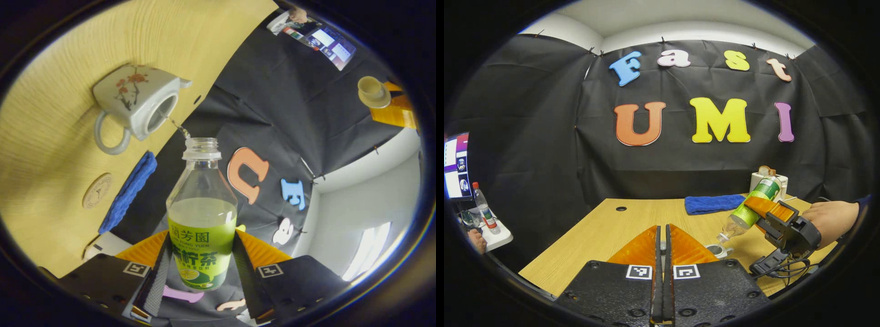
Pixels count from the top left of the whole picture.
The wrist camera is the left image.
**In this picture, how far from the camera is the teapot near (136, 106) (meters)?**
The camera sees the teapot near (136, 106) at a depth of 0.08 m.

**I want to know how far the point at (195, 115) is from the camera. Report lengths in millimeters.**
Along the camera's viewing axis, the point at (195, 115) is 815 mm out.

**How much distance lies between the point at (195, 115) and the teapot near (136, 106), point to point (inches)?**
Between the point at (195, 115) and the teapot near (136, 106), the distance is 31 in.

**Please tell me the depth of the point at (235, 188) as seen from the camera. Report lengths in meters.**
In this image, the depth of the point at (235, 188) is roughly 0.82 m.

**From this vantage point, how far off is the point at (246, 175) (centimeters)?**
The distance from the camera to the point at (246, 175) is 89 cm.

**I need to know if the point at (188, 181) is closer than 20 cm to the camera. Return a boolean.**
true

